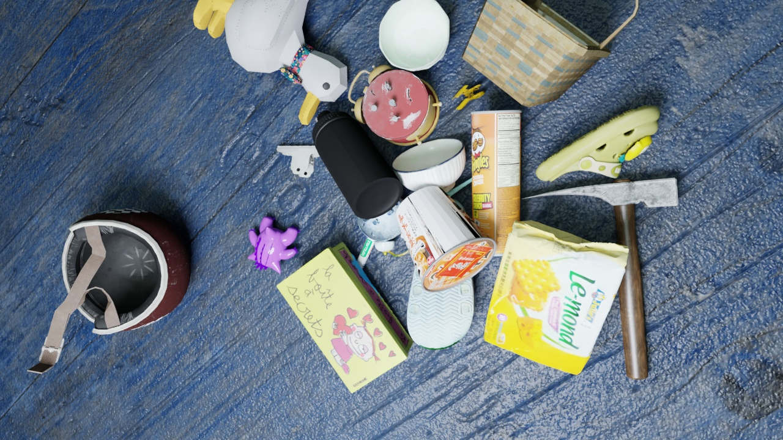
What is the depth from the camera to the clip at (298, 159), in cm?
100.8
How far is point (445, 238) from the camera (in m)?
0.77
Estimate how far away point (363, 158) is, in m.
0.87
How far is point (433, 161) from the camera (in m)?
0.86
